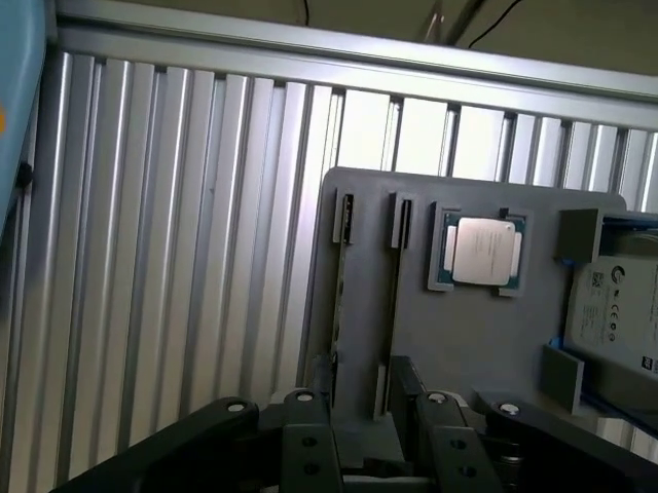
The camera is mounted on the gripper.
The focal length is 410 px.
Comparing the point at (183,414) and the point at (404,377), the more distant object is the point at (183,414).
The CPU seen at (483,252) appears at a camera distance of 26.0 cm.
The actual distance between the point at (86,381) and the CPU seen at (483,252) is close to 28.4 cm.
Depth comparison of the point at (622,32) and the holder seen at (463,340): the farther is the point at (622,32).
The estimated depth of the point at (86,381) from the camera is 28.0 cm.
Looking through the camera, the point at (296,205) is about 28.0 cm away.
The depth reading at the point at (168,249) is 27.9 cm.
